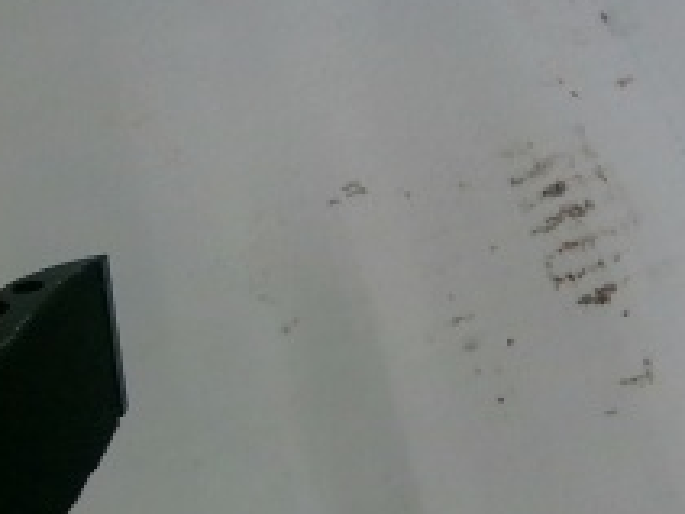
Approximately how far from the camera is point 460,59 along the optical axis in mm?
293

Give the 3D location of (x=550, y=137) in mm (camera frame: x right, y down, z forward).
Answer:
(86, -49, 285)

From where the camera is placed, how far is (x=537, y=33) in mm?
298

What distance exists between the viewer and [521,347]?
263 mm

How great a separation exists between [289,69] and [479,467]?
0.567ft

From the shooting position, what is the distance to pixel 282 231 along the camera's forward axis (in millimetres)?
272

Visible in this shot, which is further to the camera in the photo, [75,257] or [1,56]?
[1,56]

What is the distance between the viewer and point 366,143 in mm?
282

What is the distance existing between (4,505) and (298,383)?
188 millimetres

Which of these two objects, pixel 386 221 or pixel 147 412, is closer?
pixel 147 412

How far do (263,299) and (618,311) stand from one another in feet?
0.445

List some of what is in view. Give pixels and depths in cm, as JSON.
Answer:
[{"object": "white sheet", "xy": [327, 95], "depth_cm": 28.7}]

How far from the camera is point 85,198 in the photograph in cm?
27.3

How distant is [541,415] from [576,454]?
0.060ft

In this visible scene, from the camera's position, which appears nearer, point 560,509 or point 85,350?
point 85,350

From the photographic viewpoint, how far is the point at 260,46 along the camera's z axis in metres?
0.292

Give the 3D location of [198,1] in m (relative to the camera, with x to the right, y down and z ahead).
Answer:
(-0.061, -0.109, 0.297)

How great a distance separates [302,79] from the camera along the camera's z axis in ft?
0.948
